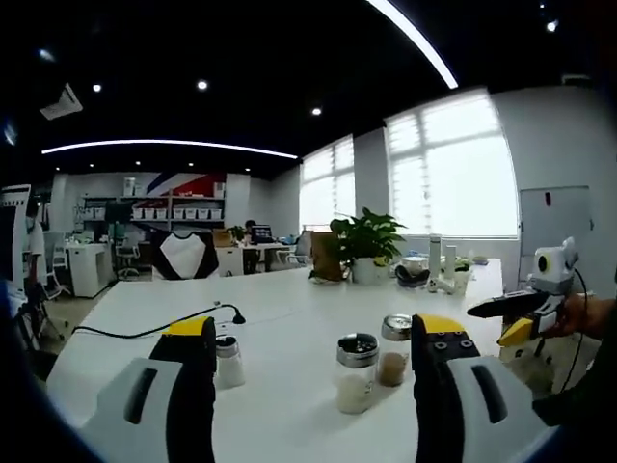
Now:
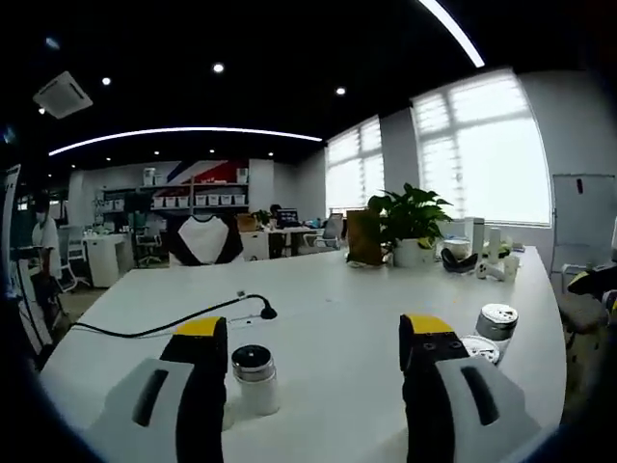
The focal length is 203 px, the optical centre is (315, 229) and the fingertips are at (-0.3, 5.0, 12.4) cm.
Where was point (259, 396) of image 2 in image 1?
[230, 372]
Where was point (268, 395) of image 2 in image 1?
[235, 372]
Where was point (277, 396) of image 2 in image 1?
[243, 374]
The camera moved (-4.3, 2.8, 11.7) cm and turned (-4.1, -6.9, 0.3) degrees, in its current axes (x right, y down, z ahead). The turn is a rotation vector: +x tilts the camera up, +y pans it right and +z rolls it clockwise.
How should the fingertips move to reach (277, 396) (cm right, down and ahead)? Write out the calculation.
Same point in image 1: (243, 374)
Lens distortion: large, but it mostly cancels out here
Corrected for the turn = (243, 374) rotated by (4.1, 6.9, -0.3) degrees = (273, 349)
Parallax in y = 349 − 396 = -47 px
Pixels from centre = 349 − 229 = 120 px
Depth = (focal length × move down − pixels from centre × move ahead) / parallax = (203 × 2.8 − 120 × 11.7) / (-47) = (568.4 − 1404) / (-47) = -835.6 / (-47) = 17.8 cm
Right of the camera ≈ -4.6 cm
Down from the camera ≈ 20.1 cm
From the fingertips = (right, down, depth) − fingertips = (-4.6, 20.1, 17.8) − (-0.3, 5.0, 12.4) = (-4.3, 15.1, 5.4) cm
Would the fingertips close on that exact spot? no
